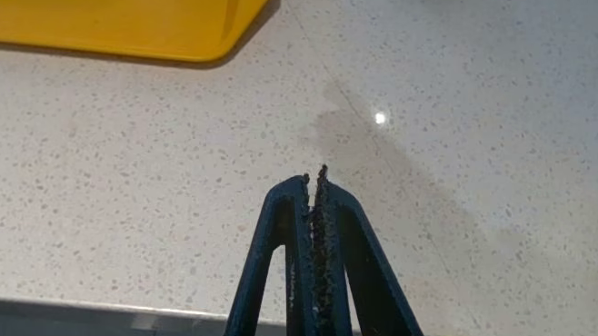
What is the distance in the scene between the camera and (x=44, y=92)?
41.0cm

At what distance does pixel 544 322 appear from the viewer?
1.188 feet

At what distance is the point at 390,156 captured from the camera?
411 mm

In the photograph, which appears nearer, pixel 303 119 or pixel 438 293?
pixel 438 293

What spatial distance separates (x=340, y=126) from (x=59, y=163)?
0.19 m

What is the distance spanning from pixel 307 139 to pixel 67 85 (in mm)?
176

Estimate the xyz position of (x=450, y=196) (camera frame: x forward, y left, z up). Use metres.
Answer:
(0.400, -0.100, -0.020)

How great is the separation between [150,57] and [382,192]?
0.19 metres

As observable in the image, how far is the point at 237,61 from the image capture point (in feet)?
1.45

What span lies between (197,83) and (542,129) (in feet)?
0.82

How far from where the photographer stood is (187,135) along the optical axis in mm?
403

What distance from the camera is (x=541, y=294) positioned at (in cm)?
37.1

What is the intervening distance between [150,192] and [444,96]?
224 mm

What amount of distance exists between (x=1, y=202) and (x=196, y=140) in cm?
13.4

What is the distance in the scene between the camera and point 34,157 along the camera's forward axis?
38.1 cm

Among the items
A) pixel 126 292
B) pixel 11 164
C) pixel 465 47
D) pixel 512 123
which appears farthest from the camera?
pixel 465 47

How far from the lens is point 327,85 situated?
1.432ft

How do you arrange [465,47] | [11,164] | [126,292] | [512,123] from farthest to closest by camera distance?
[465,47]
[512,123]
[11,164]
[126,292]

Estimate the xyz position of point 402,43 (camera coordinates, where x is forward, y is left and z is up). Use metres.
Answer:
(0.465, -0.077, 0.094)

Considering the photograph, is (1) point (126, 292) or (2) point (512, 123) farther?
(2) point (512, 123)

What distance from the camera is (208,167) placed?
0.39 m

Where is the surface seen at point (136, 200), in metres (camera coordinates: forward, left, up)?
(0.373, 0.106, -0.021)
